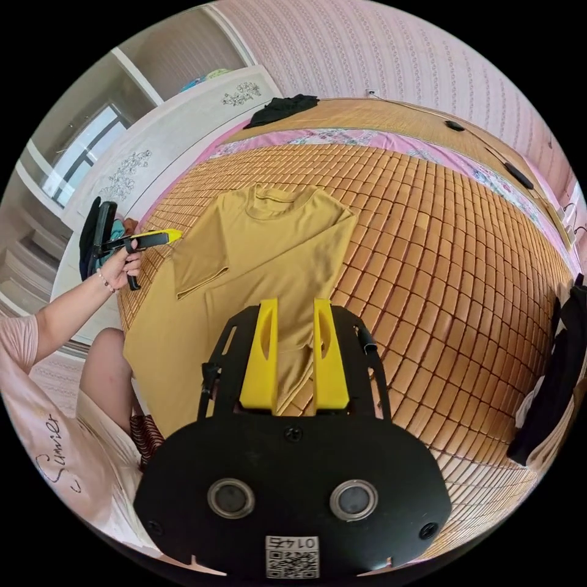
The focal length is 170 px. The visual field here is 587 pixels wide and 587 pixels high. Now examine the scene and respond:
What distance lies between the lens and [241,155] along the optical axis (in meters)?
0.498

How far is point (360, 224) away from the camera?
0.232 m

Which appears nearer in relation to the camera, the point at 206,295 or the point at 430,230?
the point at 430,230

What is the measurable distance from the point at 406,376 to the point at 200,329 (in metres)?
0.291

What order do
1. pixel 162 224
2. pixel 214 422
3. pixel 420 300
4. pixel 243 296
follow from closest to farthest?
pixel 214 422 → pixel 420 300 → pixel 243 296 → pixel 162 224

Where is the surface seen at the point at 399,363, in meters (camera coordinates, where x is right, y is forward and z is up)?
(0.112, 0.157, -0.068)

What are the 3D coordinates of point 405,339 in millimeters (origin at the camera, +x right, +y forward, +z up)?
(121, 162, -43)

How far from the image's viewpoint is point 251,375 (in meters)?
0.068

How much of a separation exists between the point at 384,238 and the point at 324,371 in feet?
0.708

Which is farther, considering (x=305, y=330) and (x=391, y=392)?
(x=305, y=330)

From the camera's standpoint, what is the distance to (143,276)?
39.5cm

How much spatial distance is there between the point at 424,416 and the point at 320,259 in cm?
23.3

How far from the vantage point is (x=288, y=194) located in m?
0.306

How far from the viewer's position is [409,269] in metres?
0.187

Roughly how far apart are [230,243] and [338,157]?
0.321 meters

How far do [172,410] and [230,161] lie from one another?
78.7cm

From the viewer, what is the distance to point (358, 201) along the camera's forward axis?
248 mm

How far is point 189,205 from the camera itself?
451mm

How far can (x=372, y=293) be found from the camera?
193mm

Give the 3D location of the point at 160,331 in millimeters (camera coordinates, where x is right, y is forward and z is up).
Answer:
(-272, 281, -62)

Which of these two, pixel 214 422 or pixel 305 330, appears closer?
pixel 214 422

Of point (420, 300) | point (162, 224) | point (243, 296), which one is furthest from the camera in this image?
point (162, 224)

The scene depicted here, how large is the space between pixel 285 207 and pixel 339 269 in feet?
0.557
